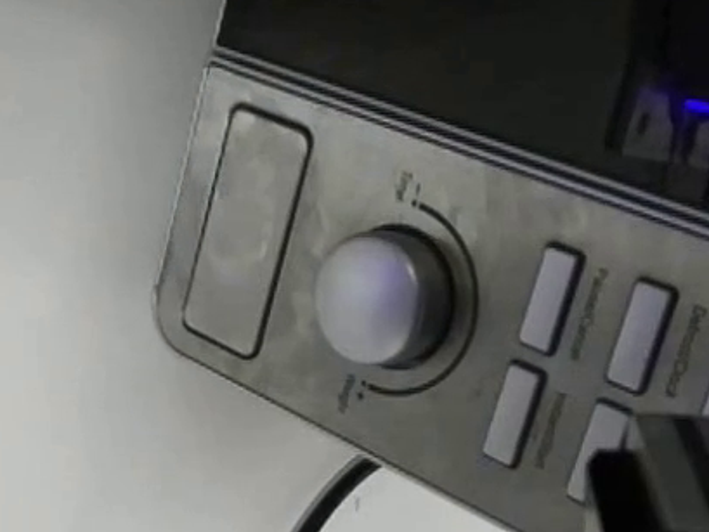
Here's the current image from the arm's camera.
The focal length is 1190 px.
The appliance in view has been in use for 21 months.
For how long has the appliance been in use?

21 months

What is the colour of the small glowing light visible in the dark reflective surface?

Blue

How far into the scene is the round knob @ x=385, y=300, counting from the camera?

10.2in

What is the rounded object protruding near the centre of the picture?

A control knob

For my depth test, please say which of the spot at x=99, y=6 and the spot at x=207, y=389 is the farther object.

the spot at x=207, y=389

How far back from the lens is the spot at x=321, y=330?

11.2in

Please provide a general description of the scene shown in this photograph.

The photograph shows a close, tilted view of an appliance's control panel, with a round dial, a large rectangular button and several smaller buttons. A dark, glossy surface occupies the upper right, and a plain pale surface lies to the left. Part of a dark object, probably the gripper, intrudes at the lower right corner.

